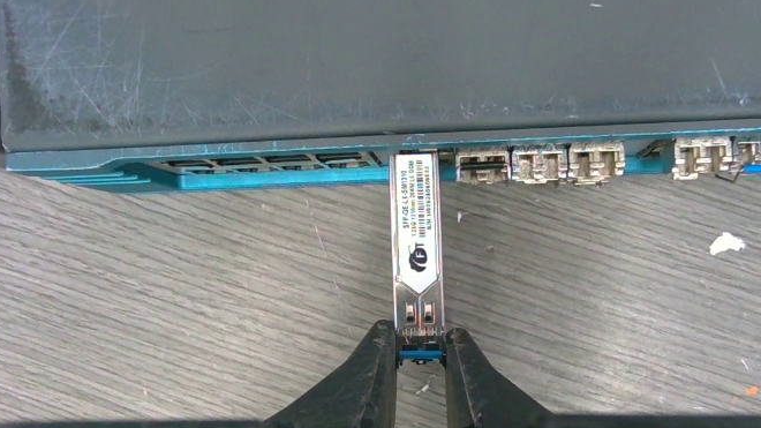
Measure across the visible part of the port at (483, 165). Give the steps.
Actual size: about 1.3 cm
Endpoints: (456, 165), (509, 165)
Size in pixels = 509 - 456 = 53 px
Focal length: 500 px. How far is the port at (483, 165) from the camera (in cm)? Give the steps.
Depth = focal length * actual size / size in pixels = 500 * 1.3 / 53 = 12.3 cm
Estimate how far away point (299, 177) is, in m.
0.154
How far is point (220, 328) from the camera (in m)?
0.165
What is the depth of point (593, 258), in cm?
15.6
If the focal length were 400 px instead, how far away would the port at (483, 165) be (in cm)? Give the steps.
Depth = focal length * actual size / size in pixels = 400 * 1.3 / 53 = 9.8 cm
